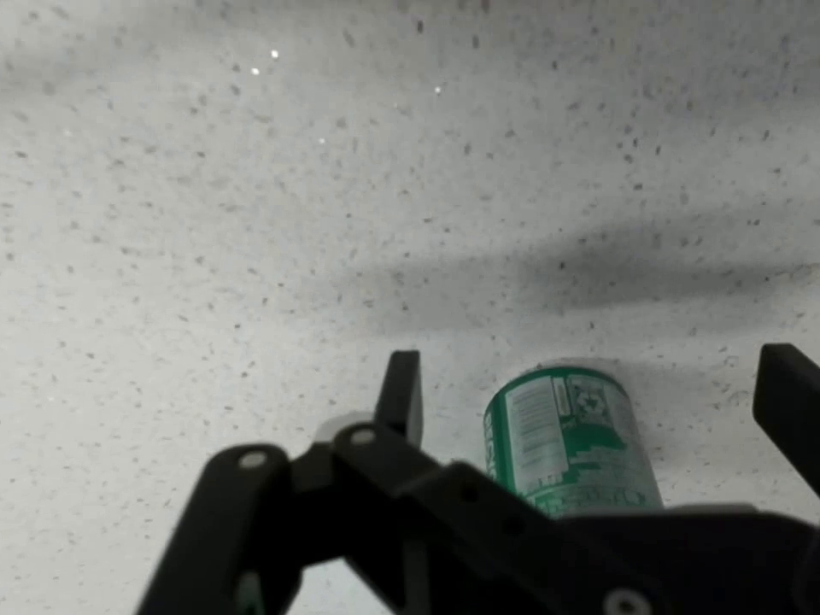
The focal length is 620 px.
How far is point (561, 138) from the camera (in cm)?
17.4
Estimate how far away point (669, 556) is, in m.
0.085
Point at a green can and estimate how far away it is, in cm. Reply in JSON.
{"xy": [569, 435], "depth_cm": 19.9}
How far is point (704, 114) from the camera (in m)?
0.171
